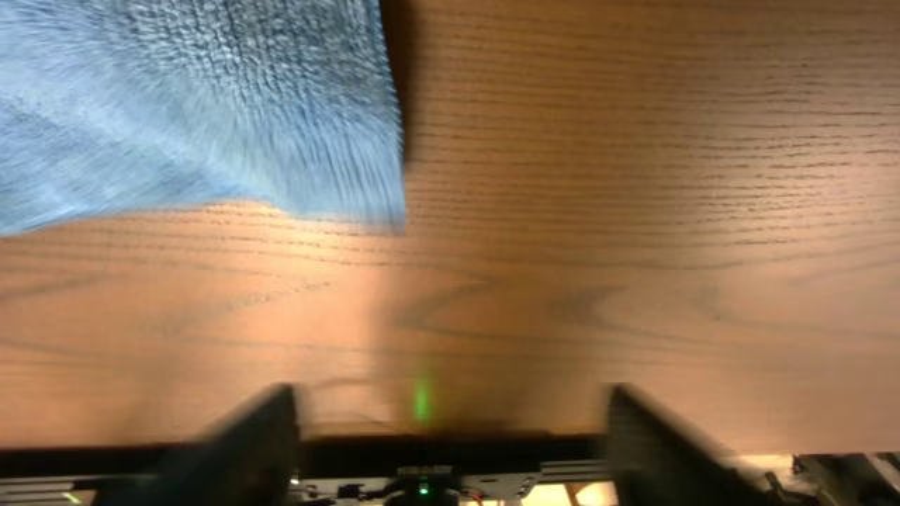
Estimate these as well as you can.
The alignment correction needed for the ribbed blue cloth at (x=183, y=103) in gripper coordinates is 4 inches to the left and 2 inches up.
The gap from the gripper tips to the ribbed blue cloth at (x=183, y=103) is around 6 inches.
